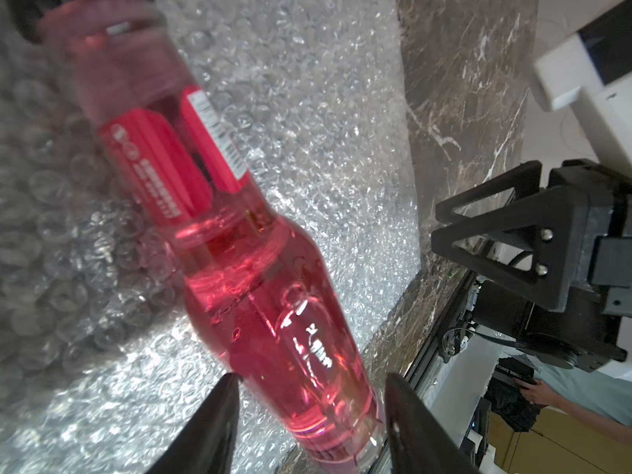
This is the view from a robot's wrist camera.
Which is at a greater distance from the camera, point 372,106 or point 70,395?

Point 372,106.

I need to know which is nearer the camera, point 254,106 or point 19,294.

Point 19,294.

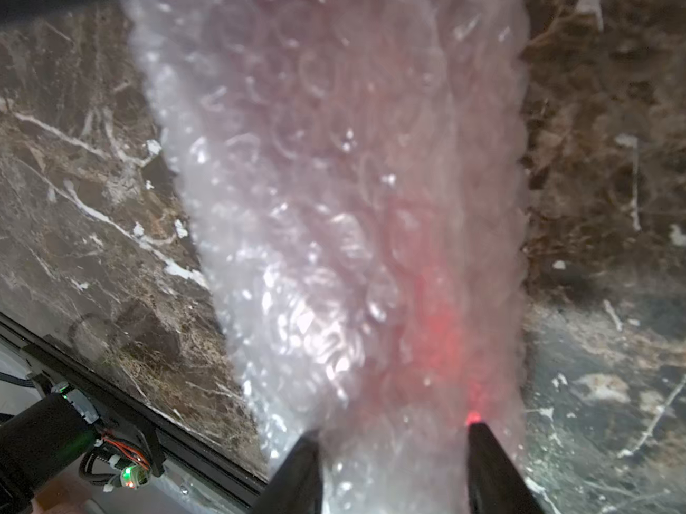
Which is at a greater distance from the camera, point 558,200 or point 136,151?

Point 136,151.

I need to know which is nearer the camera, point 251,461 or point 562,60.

Point 562,60.

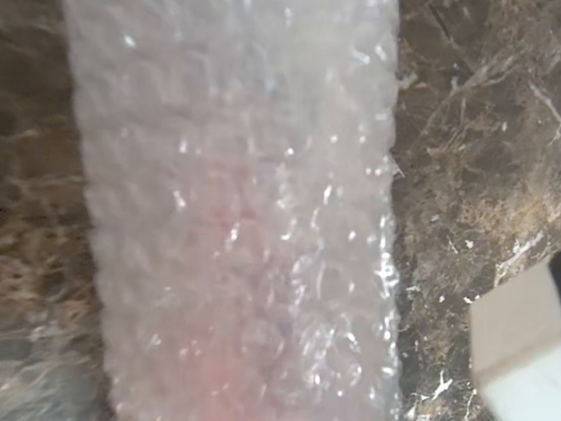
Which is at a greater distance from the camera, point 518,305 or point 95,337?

Point 95,337.

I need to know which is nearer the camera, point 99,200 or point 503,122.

Point 99,200.

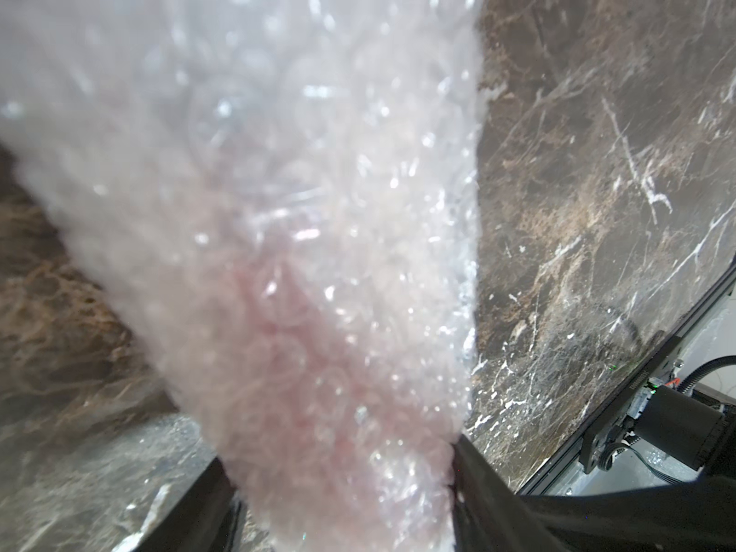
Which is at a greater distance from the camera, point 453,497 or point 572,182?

Point 572,182.

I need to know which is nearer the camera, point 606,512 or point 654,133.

Point 606,512.

